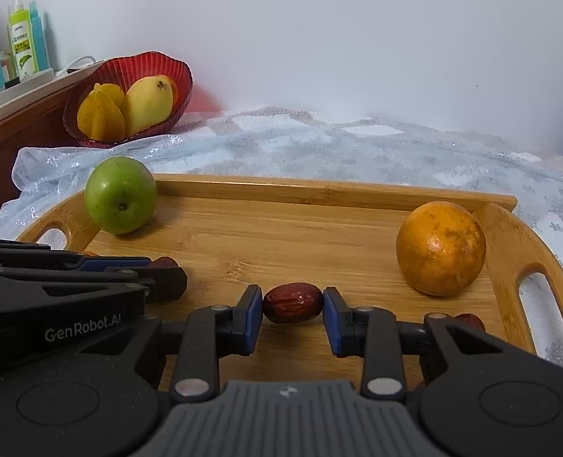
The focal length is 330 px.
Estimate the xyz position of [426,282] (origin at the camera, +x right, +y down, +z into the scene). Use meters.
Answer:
(0.077, 0.029, 0.161)

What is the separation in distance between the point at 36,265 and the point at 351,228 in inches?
7.87

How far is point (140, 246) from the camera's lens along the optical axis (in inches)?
9.05

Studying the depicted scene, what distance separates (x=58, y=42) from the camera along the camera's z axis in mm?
554

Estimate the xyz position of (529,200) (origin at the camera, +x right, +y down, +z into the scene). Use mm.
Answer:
(255, -26, 268)

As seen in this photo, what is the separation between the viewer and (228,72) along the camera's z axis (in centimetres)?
54.4

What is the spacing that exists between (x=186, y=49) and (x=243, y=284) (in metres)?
0.518

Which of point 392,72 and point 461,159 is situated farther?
point 392,72

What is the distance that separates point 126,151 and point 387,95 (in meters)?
0.416

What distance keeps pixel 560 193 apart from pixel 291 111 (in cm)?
42.9

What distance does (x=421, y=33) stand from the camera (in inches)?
16.72

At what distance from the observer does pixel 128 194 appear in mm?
216

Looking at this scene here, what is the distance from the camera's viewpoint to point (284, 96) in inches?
21.66

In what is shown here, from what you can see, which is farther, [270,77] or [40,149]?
[270,77]

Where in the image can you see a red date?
(471, 320)

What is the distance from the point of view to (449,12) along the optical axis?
1.274ft

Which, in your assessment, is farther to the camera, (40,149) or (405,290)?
(40,149)

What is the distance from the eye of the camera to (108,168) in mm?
215
